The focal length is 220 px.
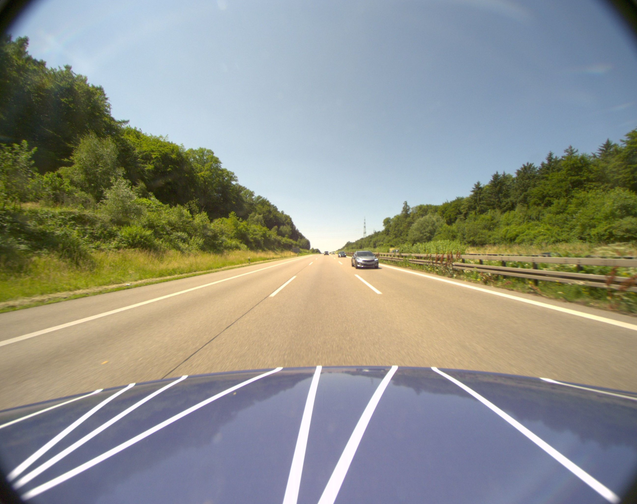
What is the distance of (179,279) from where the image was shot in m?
14.1

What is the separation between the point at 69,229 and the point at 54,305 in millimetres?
10266

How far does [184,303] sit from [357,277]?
8805 mm

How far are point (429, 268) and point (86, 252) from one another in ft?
68.3

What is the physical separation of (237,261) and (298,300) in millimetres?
24938

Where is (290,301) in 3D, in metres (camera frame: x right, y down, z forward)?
(-0.94, 1.65, 7.45)

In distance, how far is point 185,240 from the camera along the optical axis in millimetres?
26548

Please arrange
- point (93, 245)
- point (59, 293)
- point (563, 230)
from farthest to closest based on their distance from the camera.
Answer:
point (563, 230) → point (93, 245) → point (59, 293)

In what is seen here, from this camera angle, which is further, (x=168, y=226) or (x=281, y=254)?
(x=281, y=254)

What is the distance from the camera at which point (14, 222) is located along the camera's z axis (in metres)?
12.1

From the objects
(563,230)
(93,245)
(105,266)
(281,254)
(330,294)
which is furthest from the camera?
(281,254)

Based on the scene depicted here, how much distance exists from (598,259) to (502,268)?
103 inches

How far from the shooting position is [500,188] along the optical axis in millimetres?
73355

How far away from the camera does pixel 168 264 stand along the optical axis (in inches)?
746

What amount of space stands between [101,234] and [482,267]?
24373mm

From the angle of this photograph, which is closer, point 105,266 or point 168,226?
point 105,266

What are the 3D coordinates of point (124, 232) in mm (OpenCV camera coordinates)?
(-15482, -1551, 17915)

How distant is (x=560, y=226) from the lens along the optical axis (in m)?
37.2

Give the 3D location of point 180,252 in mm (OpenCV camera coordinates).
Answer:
(-12762, 39, 20715)

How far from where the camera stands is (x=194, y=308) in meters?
6.91

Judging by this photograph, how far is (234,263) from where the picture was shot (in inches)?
1099

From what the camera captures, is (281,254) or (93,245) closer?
(93,245)

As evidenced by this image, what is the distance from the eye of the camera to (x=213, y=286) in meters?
11.1
